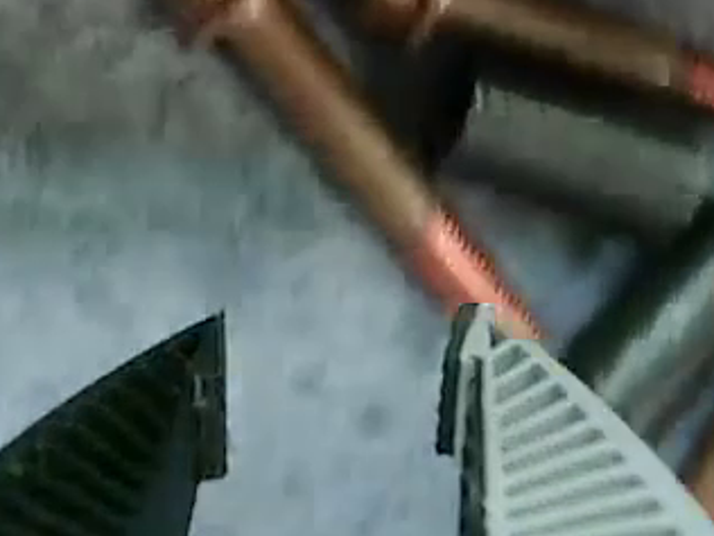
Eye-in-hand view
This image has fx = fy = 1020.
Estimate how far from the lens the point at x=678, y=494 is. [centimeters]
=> Maybe 9.7 centimeters.
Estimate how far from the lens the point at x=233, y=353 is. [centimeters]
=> Maybe 14.2 centimeters.
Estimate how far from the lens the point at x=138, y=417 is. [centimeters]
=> Maybe 10.7 centimeters.
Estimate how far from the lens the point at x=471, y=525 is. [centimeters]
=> Maybe 9.7 centimeters.
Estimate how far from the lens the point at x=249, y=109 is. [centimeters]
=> Maybe 13.7 centimeters.
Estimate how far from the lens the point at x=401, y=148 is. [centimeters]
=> Maybe 13.7 centimeters.
